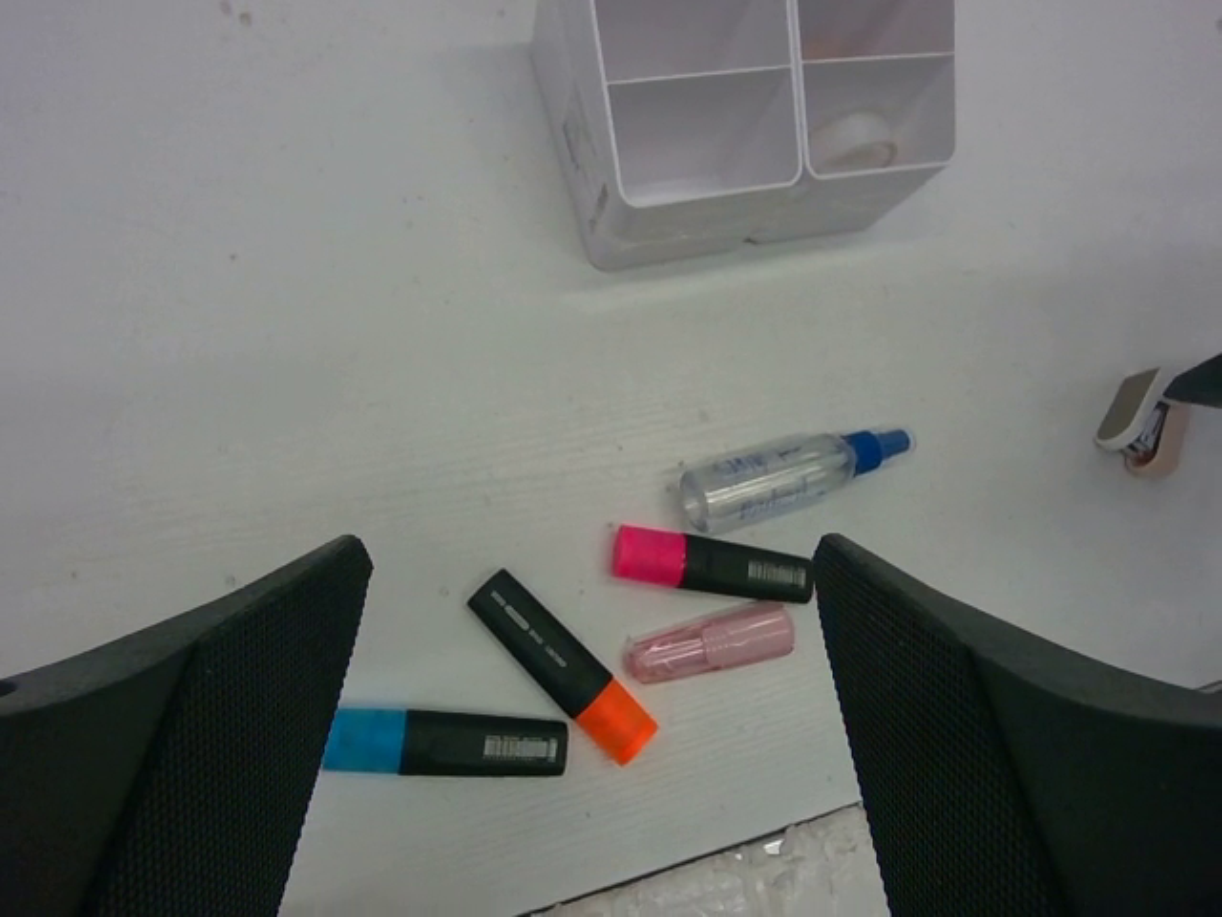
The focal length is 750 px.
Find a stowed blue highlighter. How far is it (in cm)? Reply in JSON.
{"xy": [375, 740], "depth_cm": 31.5}
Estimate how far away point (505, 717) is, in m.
0.34
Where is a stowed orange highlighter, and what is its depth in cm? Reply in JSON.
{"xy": [554, 658], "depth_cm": 34.0}
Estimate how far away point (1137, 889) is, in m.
0.06
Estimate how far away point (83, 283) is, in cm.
33.8
